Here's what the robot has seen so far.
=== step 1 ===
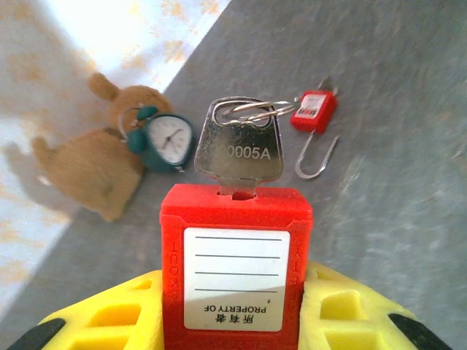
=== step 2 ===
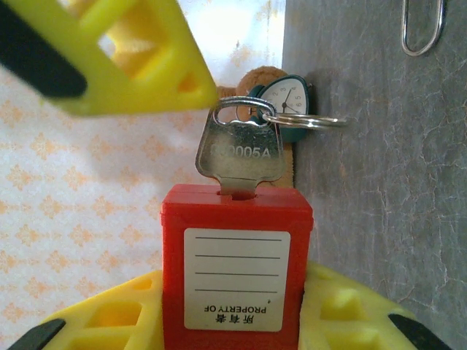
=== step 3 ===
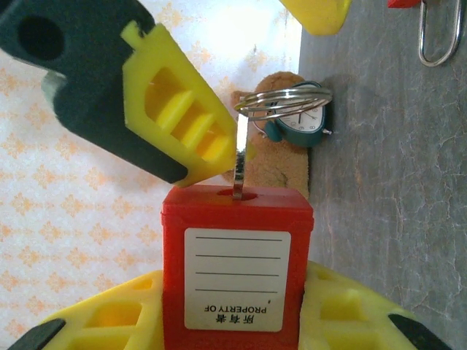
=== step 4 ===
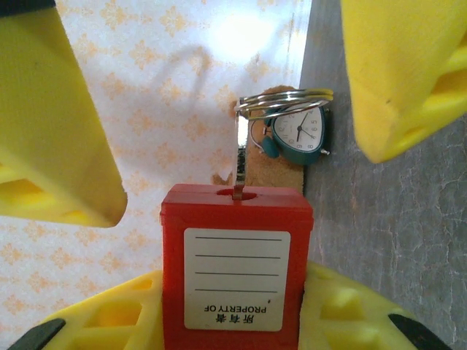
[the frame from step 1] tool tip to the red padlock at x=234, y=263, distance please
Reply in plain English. About 0.026m straight-line.
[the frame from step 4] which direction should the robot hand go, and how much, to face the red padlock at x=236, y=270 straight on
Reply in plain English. 0.001m to the right and 0.019m up should do it.
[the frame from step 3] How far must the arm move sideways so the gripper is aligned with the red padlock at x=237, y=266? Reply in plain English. Estimate: 0.001m to the right.
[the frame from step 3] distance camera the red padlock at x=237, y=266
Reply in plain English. It's roughly 0.072m from the lens.
